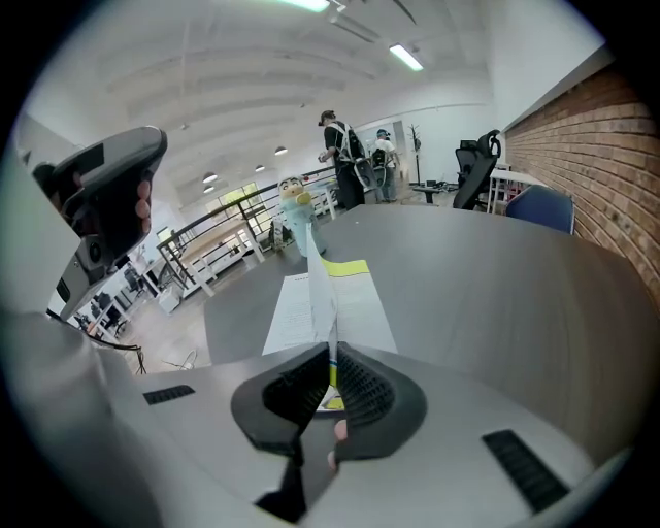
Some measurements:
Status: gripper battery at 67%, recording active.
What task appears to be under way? Turning a page
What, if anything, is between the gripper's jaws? The gripper is holding an upright sheet or page of paper.
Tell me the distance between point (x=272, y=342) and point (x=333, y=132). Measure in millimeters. about 2312mm
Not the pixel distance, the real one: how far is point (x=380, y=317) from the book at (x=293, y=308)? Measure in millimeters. about 147mm
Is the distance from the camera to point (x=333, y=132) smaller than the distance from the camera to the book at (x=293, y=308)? no
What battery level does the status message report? 67%
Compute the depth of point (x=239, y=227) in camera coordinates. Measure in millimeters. about 1451mm
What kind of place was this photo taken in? It is an open indoor workspace with white walls and ceiling lights.
